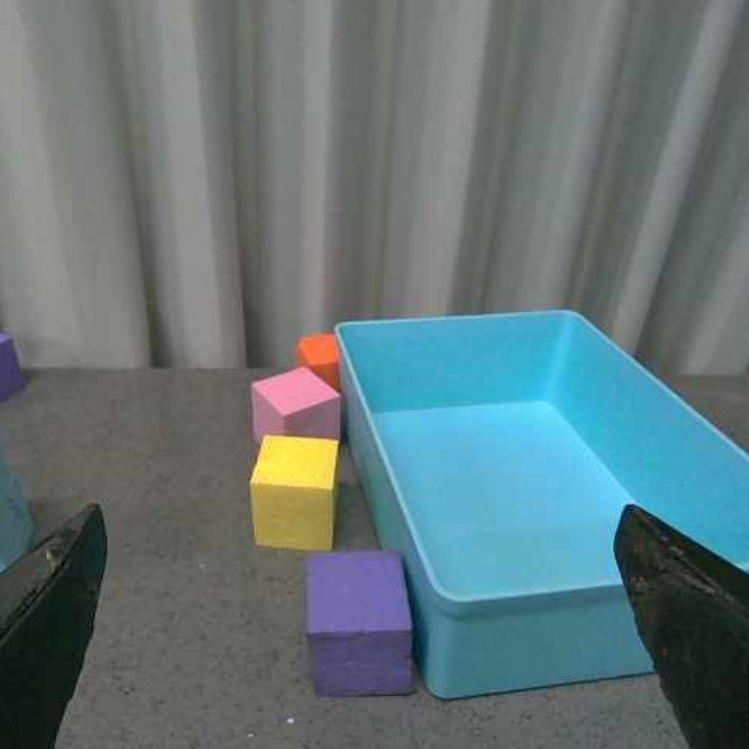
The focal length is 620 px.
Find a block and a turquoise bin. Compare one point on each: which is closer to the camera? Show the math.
Block: pixel (356, 592), depth ≈ 36.1 cm
Turquoise bin: pixel (506, 433), depth ≈ 59.5 cm
Compare the depths: 36.1 < 59.5
Closer: block
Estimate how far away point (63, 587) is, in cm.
8.3
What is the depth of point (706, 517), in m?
0.431
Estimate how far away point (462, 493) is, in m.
0.519
